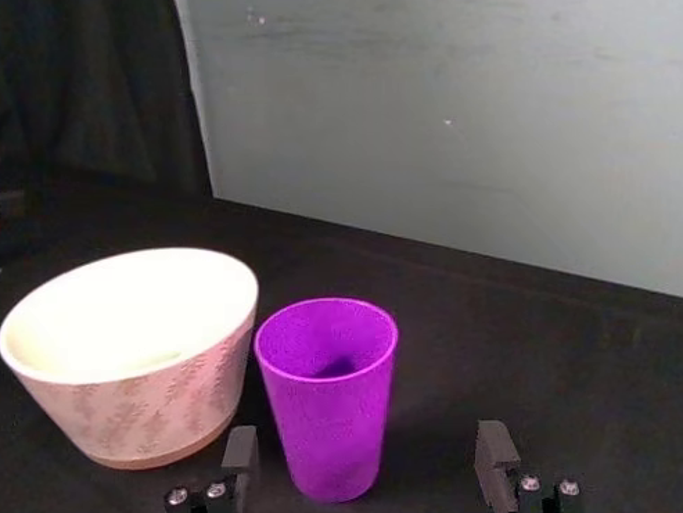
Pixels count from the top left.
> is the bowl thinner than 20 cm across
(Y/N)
Y
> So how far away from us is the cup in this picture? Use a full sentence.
Relative to the camera, the cup sits at a depth of 22.7 cm.
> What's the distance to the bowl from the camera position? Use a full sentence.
The bowl sits 24.2 cm from the camera.
